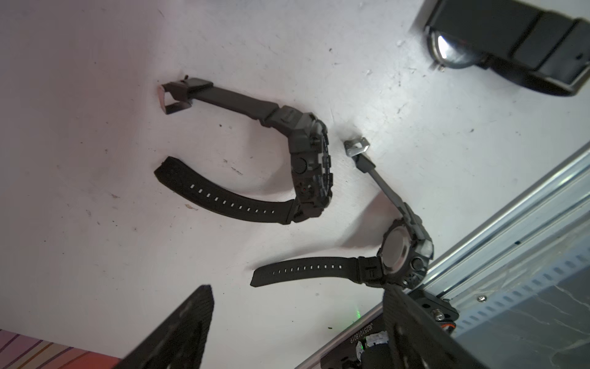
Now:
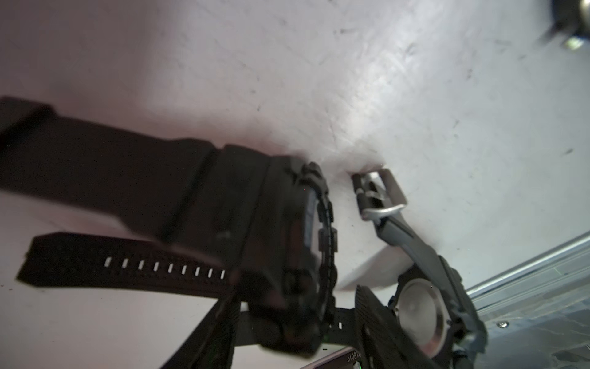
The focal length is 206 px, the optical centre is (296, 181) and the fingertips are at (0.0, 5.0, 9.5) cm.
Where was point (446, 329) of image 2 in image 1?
[408, 249]
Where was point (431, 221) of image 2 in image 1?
[399, 181]
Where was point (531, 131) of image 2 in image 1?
[443, 116]
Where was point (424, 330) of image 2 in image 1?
[395, 260]
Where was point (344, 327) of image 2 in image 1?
[343, 267]
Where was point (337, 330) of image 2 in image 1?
[338, 269]
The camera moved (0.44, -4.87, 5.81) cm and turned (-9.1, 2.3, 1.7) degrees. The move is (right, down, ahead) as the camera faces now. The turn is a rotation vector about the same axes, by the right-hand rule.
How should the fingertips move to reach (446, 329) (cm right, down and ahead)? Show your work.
Same point in image 1: (408, 249)
Lens distortion: small
With the camera's turn undone = (408, 249) rotated by (9.1, -2.3, -1.7) degrees = (395, 210)
Shift in y = 210 − 329 = -119 px
Pixels from centre = 210 − 181 = 29 px
Depth = (focal length × move down − pixels from centre × move ahead) / shift = (206 × (-4.87) − 29 × 5.81) / (-119) = (-1003.22 − 168.49) / (-119) = -1171.71 / (-119) = 9.8 cm
Right of the camera ≈ 7.2 cm
Down from the camera ≈ 6.6 cm
From the fingertips = (right, down, depth) − fingertips = (7.2, 6.6, 9.8) − (0.0, 5.0, 9.5) = (7.2, 1.6, 0.3) cm
Between the fingers? no
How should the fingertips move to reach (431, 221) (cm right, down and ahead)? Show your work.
Same point in image 1: (399, 181)
Lens distortion: small
With the camera's turn undone = (399, 181) rotated by (9.1, -2.3, -1.7) degrees = (390, 145)
Shift in y = 145 − 221 = -76 px
Pixels from centre = 145 − 181 = -36 px
Depth = (focal length × move down − pixels from centre × move ahead) / shift = (206 × (-4.87) − (-36) × 5.81) / (-76) = (-1003.22 − (-209.16)) / (-76) = -794.06 / (-76) = 10.4 cm
Right of the camera = (x − centre x) × depth / focal length = (431 − 296) × 10.4 / 206 = 6.8 cm
Down from the camera = (y − centre y) × depth / focal length = (221 − 181) × 10.4 / 206 = 2.0 cm
From the fingertips = (right, down, depth) − fingertips = (6.8, 2.0, 10.4) − (0.0, 5.0, 9.5) = (6.8, -3.0, 0.9) cm
Between the fingers? no
